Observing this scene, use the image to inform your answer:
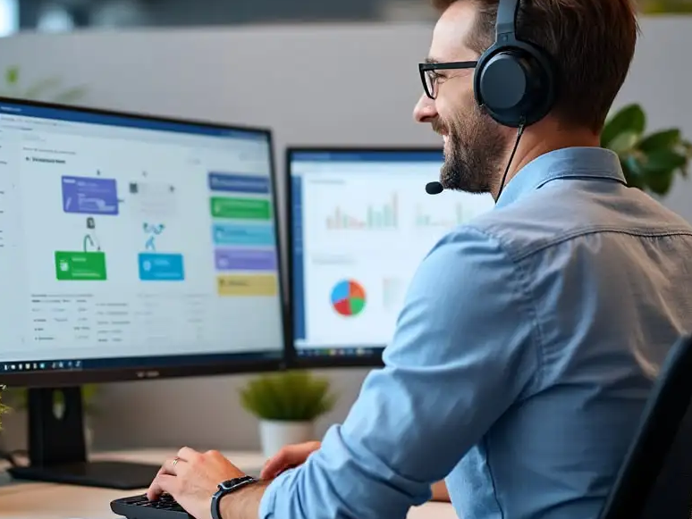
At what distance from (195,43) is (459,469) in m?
1.21

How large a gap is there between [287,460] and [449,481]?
26 cm

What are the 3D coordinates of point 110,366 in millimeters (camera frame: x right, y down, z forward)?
(-330, 150, 1535)

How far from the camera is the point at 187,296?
166 cm

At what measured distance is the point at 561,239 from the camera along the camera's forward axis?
3.25ft

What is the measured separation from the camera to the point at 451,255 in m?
0.97

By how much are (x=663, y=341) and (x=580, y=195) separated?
162 millimetres

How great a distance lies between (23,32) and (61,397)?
77cm

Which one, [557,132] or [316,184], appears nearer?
[557,132]

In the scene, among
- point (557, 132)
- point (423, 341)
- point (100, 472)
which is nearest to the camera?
point (423, 341)

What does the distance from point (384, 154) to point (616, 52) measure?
2.48 feet

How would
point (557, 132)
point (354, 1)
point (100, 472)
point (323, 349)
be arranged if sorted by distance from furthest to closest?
point (354, 1) > point (323, 349) > point (100, 472) > point (557, 132)

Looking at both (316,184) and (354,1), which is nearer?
(316,184)

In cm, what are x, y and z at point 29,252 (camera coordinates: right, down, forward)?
(-42, -1, 145)

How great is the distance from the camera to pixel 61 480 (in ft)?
4.92

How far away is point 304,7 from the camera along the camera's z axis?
27.6 feet

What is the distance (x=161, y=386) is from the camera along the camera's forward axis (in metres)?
1.99

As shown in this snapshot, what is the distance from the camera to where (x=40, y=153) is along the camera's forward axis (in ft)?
4.88

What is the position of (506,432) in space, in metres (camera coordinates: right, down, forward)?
(0.15, 0.16, 1.01)

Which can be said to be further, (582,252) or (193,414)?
(193,414)

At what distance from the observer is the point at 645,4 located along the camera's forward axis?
3.23 meters

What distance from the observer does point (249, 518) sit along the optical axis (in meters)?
1.10

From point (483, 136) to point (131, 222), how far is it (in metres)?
0.61
